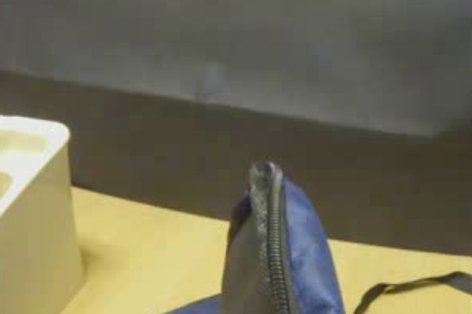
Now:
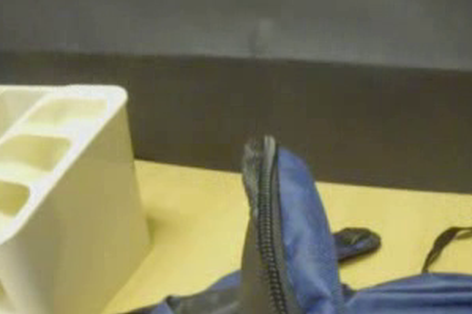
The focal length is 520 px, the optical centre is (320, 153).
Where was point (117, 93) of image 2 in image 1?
[60, 131]
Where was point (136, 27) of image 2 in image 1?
[85, 56]
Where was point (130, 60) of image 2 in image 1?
[76, 89]
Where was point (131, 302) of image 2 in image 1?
out of view
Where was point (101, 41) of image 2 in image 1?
[50, 66]
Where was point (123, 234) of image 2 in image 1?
[57, 269]
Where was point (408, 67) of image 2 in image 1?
[348, 123]
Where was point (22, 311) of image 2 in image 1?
out of view
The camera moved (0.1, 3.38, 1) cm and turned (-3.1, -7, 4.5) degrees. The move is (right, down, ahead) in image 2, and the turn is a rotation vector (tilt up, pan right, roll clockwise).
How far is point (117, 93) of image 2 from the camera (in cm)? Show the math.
In image 1: (60, 131)
Lens distortion: too large to triangulate
Depth ≈ 47.0 cm
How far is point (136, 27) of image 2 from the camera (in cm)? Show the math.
In image 1: (85, 56)
Lens distortion: too large to triangulate
Depth ≈ 66.9 cm
